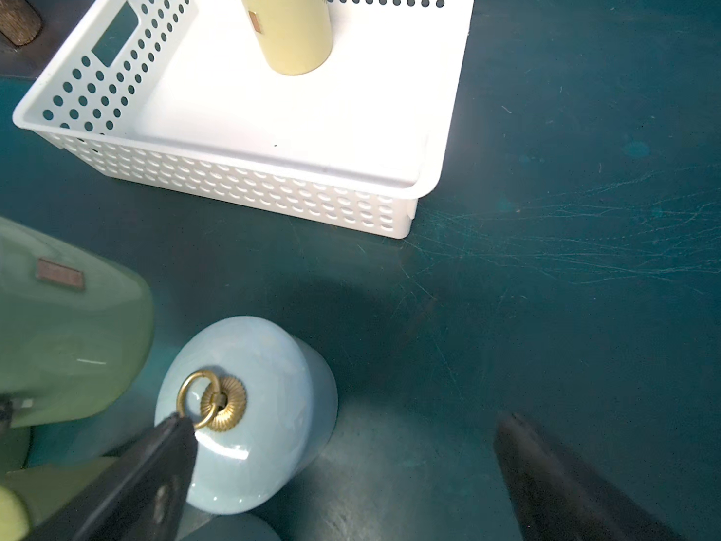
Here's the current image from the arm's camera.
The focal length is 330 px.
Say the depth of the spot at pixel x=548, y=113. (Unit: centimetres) 30.7
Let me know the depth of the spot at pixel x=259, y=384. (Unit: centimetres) 15.8
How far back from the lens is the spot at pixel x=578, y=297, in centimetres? 25.5
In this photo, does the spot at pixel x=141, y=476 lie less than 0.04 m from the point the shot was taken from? nope
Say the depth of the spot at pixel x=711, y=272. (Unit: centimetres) 25.6
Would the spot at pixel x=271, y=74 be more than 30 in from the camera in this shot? nope
